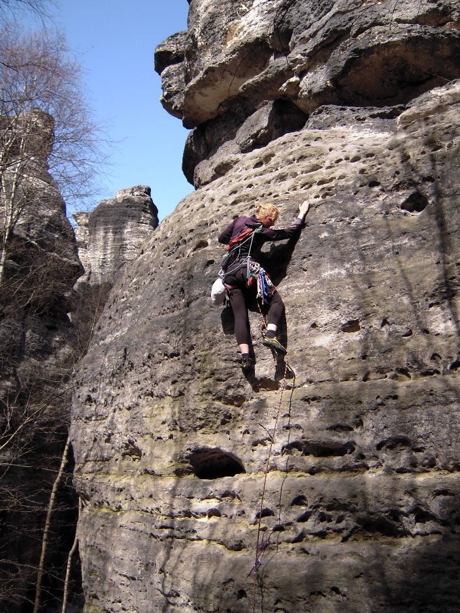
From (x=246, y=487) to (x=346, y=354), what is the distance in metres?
1.26

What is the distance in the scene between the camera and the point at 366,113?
581 centimetres

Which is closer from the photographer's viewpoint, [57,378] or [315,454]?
[315,454]

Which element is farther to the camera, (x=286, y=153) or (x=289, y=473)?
(x=286, y=153)

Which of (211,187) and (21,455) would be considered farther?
(21,455)

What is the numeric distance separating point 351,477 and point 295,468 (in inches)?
16.4

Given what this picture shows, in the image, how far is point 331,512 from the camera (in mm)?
3282

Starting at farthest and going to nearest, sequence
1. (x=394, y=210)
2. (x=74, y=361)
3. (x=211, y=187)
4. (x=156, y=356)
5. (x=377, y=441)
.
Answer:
(x=74, y=361)
(x=211, y=187)
(x=156, y=356)
(x=394, y=210)
(x=377, y=441)

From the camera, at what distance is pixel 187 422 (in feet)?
14.1

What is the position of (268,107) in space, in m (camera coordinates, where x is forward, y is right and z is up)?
(7.23, 0.56, 2.93)

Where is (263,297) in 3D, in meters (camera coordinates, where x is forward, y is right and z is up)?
(4.11, 0.28, 0.08)

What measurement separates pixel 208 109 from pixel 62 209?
6.01m

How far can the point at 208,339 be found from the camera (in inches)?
176

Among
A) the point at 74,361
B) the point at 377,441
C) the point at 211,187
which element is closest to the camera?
the point at 377,441

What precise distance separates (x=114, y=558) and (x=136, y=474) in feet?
2.49

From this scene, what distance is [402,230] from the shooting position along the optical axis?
3.93 metres

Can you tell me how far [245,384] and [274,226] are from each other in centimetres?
152

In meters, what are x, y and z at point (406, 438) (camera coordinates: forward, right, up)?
(3.23, 1.14, -0.86)

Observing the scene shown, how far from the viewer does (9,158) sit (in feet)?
30.7

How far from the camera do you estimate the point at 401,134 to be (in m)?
4.45

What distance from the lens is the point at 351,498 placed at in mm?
3230

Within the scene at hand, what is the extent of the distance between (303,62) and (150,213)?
16.9 m

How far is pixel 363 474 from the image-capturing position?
3.31m
